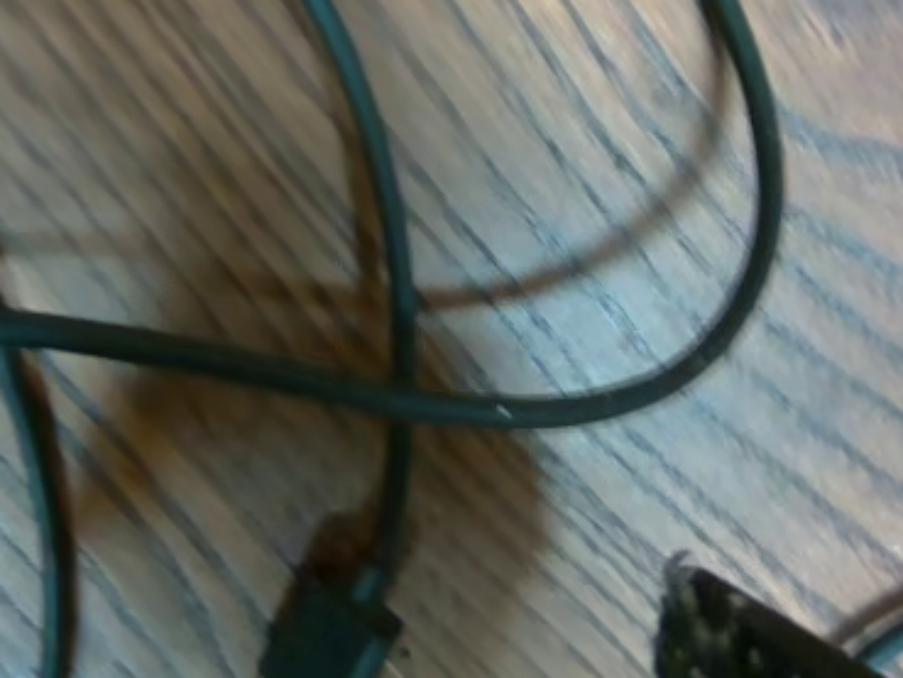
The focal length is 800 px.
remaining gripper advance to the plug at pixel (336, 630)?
1.0 centimeters more.
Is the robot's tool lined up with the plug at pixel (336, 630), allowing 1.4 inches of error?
yes
